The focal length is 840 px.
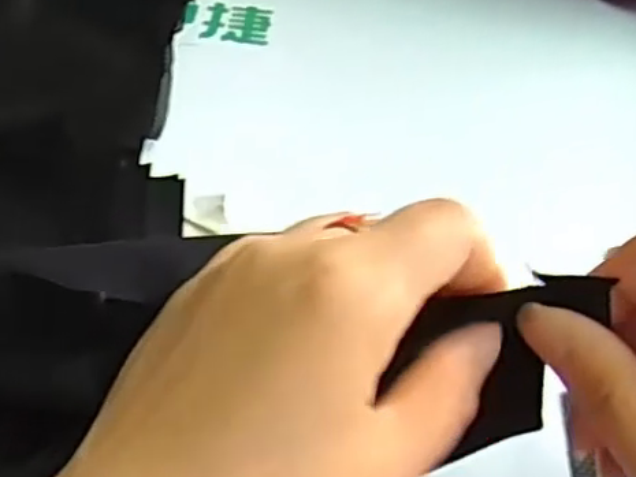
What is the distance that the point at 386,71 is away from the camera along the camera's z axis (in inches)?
19.54

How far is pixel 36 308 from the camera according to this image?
0.309 metres

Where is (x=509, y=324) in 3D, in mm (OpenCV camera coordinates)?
(49, 22, 223)

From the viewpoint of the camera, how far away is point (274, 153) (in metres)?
0.423

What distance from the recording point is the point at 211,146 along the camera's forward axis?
0.423 m

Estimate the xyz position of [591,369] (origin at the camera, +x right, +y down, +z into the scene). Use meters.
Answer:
(0.064, 0.031, 0.207)

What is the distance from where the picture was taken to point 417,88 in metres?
0.485

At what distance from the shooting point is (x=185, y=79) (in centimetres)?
46.1

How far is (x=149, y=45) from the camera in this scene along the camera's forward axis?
47.2cm

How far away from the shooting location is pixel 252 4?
1.715 feet

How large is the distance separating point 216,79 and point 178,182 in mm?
89

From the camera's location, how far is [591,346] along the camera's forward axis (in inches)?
8.15

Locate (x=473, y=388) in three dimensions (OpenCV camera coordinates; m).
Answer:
(0.038, 0.037, 0.211)

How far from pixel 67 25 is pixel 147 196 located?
151 millimetres

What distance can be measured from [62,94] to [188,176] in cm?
9.8

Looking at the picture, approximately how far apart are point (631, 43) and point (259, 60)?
0.745 ft
